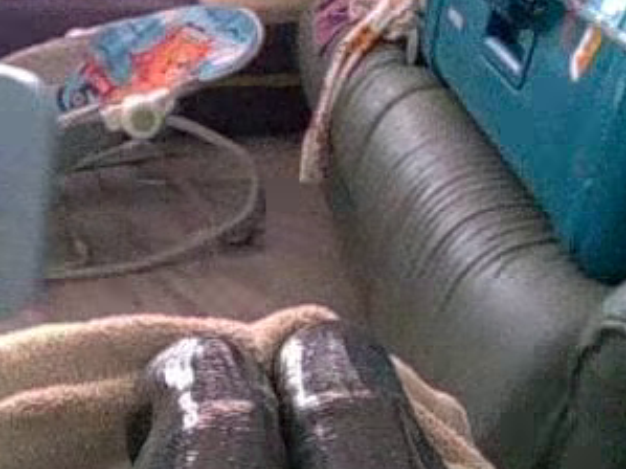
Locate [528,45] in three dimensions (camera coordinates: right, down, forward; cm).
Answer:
(19.9, -17.6, 85.3)

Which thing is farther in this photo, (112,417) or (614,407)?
(614,407)

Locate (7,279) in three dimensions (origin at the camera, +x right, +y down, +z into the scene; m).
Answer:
(-0.219, 0.032, 0.594)

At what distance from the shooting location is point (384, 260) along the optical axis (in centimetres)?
102.0

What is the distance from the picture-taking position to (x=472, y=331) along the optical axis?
0.773 m

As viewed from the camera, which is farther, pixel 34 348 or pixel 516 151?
pixel 516 151

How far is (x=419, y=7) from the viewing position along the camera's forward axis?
1.244 metres

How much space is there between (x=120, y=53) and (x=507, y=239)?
3.457ft

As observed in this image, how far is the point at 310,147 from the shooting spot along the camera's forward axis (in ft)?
4.419

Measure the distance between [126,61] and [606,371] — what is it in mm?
1238

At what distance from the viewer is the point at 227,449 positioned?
0.068 metres

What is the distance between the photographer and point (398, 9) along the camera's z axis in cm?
125.8

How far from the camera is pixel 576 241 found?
739 millimetres

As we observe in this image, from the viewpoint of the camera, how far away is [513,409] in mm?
698

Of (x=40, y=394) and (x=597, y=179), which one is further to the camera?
(x=597, y=179)

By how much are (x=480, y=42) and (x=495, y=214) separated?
223 millimetres

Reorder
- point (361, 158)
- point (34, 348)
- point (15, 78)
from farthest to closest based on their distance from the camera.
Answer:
point (361, 158) → point (15, 78) → point (34, 348)

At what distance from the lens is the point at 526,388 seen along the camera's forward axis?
68.9cm

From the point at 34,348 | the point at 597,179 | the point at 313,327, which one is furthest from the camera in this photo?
the point at 597,179

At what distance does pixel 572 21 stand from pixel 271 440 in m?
0.753

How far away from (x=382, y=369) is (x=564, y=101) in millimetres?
729

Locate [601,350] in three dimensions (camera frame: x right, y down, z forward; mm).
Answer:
(195, 81, 609)
